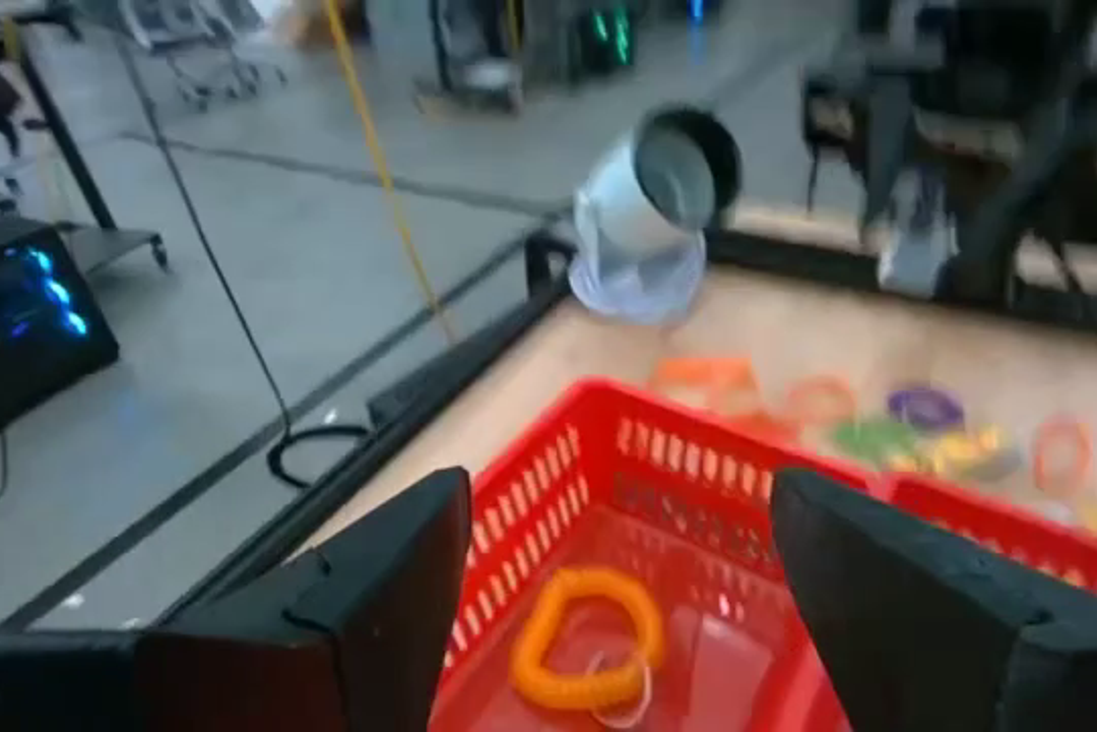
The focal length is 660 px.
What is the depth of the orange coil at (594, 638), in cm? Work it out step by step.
Real size ~ 4.9 cm
Opposite edges: (517, 638), (663, 638)
Apparent size = 663 - 517 = 146 px
Depth = focal length * real size / apparent size = 660 * 4.9 / 146 = 22.2 cm
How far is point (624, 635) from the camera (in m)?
0.229
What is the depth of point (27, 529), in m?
1.646
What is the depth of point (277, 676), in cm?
4.8
